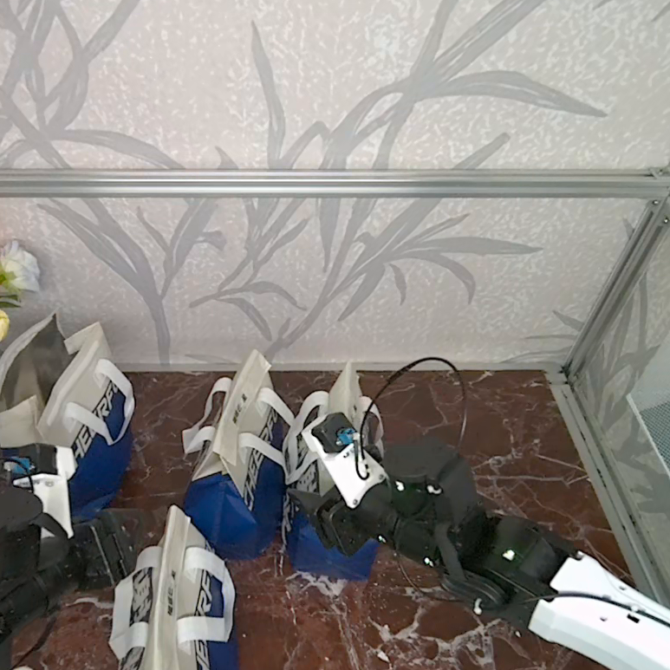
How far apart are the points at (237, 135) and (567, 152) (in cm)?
49.5
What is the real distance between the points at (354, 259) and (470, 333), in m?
0.297
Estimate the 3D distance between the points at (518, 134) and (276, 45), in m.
0.381
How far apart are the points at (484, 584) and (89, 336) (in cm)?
62.2
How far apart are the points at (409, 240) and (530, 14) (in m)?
0.346
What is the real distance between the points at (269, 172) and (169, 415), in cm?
44.9
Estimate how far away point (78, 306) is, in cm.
116.5
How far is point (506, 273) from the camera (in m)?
1.119
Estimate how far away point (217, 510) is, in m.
0.901
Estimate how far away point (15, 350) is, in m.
0.858
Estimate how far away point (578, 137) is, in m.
0.937
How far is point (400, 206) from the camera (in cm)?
102.3
